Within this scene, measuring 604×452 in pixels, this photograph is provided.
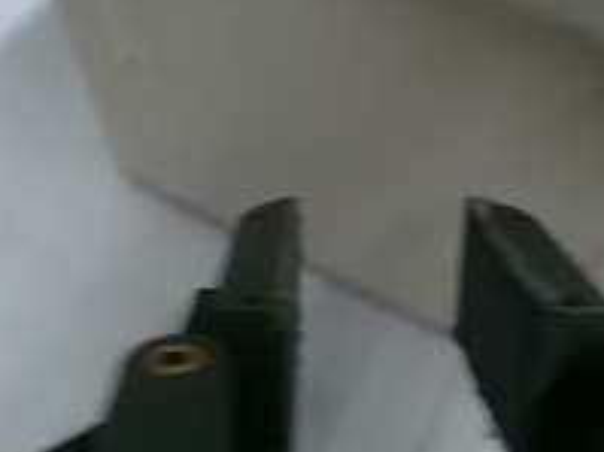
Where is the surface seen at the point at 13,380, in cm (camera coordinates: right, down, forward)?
(-7.3, 3.9, 16.9)

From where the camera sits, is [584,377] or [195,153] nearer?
[584,377]

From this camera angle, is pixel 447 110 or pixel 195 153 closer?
pixel 447 110

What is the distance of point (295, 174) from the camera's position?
0.148m

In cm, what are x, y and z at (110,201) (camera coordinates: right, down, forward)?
(-5.6, -0.7, 19.6)

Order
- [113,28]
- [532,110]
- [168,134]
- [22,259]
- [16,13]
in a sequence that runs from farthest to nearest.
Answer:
[16,13] > [22,259] > [168,134] > [113,28] > [532,110]

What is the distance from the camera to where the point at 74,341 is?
0.175 meters

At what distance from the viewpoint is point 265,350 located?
0.075 metres

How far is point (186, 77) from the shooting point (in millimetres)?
137

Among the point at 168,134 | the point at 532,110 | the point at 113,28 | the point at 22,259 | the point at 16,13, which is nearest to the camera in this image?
the point at 532,110

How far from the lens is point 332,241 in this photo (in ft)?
0.544

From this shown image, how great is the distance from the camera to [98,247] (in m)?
0.189

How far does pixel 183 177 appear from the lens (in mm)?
176

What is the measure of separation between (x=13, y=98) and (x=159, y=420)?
7.16 inches

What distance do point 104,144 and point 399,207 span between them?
108 millimetres

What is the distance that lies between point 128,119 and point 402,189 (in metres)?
0.073

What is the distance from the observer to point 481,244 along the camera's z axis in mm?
92

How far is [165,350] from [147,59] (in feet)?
0.278

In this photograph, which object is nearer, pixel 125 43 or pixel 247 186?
pixel 125 43

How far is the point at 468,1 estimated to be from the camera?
0.087 metres

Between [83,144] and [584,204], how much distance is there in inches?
5.98

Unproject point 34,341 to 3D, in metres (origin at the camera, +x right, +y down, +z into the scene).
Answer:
(-0.070, 0.030, 0.175)

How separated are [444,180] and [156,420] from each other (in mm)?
80
